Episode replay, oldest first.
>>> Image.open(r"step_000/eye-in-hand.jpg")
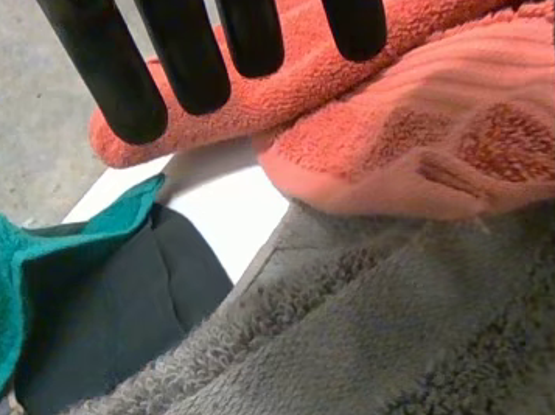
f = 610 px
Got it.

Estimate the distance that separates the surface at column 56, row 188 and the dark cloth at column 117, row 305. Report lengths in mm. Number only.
323
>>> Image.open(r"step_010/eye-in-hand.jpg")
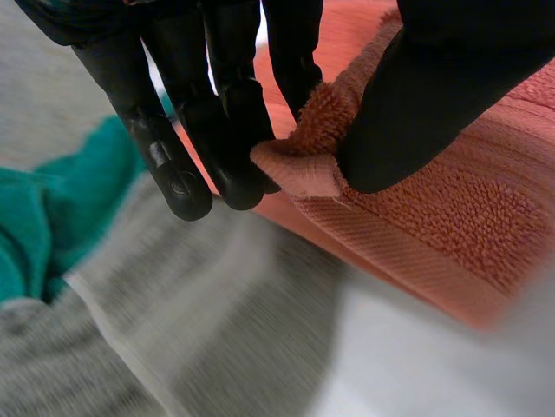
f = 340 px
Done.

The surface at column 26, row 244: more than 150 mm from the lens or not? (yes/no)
yes
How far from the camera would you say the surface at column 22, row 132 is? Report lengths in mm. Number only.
571
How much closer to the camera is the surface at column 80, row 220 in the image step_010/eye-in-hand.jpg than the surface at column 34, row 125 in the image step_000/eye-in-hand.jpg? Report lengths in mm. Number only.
201
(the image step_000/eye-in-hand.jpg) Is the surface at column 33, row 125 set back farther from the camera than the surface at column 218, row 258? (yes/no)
yes
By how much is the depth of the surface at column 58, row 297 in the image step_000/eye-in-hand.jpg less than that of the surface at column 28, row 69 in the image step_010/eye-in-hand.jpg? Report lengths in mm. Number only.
251
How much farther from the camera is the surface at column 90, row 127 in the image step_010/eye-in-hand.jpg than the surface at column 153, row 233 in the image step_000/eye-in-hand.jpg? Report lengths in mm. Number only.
320
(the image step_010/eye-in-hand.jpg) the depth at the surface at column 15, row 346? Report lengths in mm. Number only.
272
